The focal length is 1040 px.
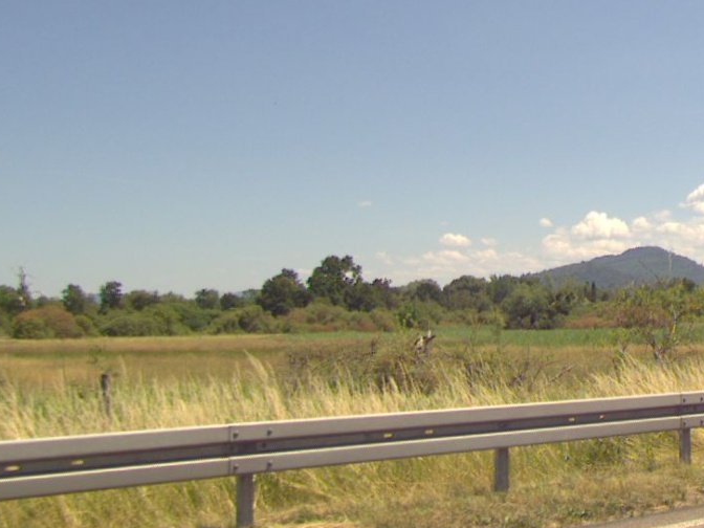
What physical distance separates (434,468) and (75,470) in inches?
157

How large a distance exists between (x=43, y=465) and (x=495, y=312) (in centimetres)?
2223

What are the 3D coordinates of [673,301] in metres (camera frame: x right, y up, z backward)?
(7.59, -0.83, -23.70)

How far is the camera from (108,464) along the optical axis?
6216 mm

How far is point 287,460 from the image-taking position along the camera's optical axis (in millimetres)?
6693

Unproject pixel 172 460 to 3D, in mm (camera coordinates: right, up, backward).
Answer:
(-1011, -1113, -6403)

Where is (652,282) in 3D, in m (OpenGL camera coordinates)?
(7.41, -0.41, -24.81)

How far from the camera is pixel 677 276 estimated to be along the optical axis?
24643mm

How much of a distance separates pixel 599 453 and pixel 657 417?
201 centimetres

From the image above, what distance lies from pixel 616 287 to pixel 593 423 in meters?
17.2

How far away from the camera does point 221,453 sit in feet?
21.4

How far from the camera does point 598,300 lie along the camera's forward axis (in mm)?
24352

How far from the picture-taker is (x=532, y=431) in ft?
25.0

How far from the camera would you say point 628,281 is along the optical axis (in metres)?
24.6

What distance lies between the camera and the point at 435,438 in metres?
7.26

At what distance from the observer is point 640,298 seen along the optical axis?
24.6m

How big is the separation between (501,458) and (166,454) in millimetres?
3923
